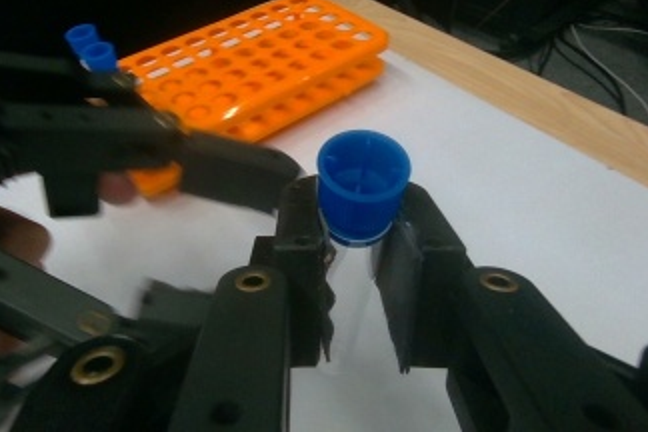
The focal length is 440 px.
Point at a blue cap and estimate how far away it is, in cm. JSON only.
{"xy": [363, 161], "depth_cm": 8.7}
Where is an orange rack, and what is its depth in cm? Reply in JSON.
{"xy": [251, 73], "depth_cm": 33.5}
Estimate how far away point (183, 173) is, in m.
0.142
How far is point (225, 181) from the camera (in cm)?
14.6
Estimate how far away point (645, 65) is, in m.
1.467
